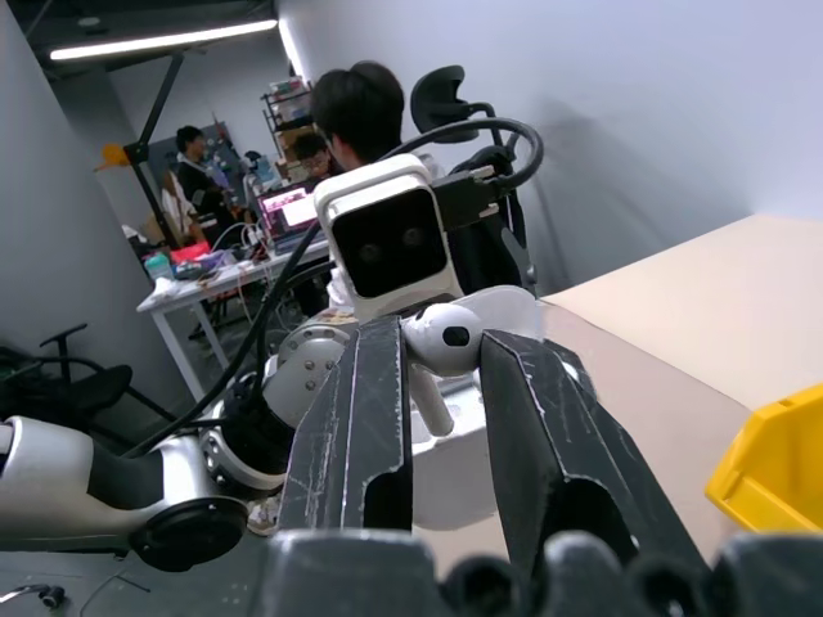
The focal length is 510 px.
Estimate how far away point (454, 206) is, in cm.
20.7
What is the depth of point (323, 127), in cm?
107.2
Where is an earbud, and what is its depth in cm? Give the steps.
Pixel: (444, 333)
Endpoints: (442, 304), (442, 375)
Size in pixels = 375 − 304 = 71 px
Actual size ≈ 1.5 cm
Depth = focal length × actual size ÷ size in pixels = 510 × 1.5 ÷ 71 = 10.8 cm
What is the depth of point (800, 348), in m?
0.464
